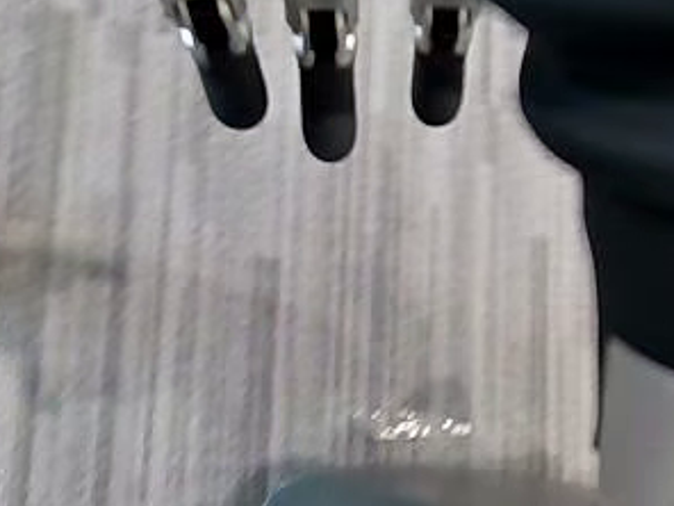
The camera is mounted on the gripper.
Going by depth from the camera, is the spot at pixel (55, 55) the nearer one relative to the spot at pixel (467, 260)? -> Yes
How far off is the spot at pixel (258, 210) from whoever took this picture? I need it in cm. -> 62.1 centimeters or so.
Find the depth of the spot at pixel (128, 35). I need it in cm. -> About 59.6 centimeters.
